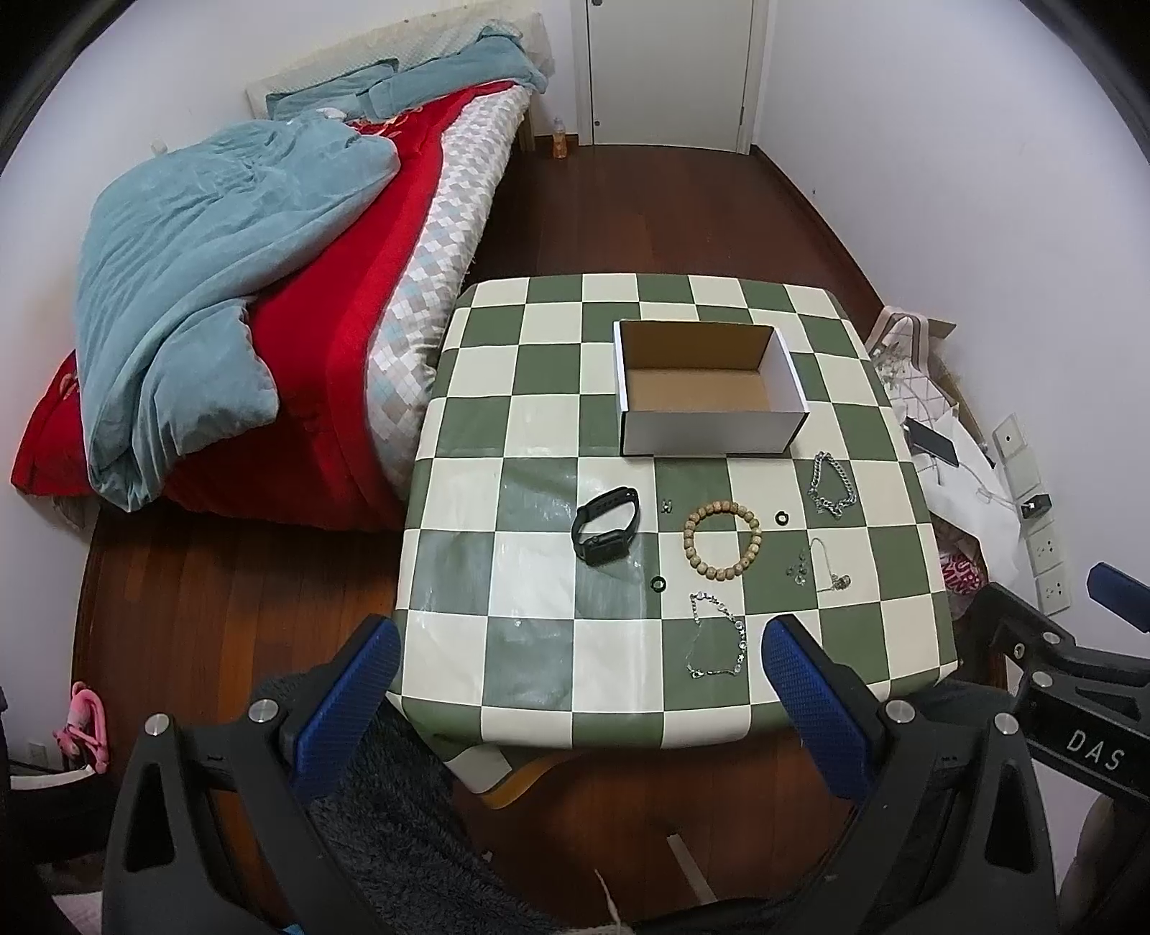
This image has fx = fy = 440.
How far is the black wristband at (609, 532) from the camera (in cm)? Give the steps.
Actual span: about 5.8 cm
Opposite edges: (597, 496), (618, 560)
Apparent span = sqrt((618 - 597)^2 + (560 - 496)^2) = 67 px
Distance from the camera = focal length * actual span / apparent span = 440 * 5.8 / 67 = 38.1 cm
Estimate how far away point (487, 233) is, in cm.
135.1
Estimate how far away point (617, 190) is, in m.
1.486
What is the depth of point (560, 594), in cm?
36.2
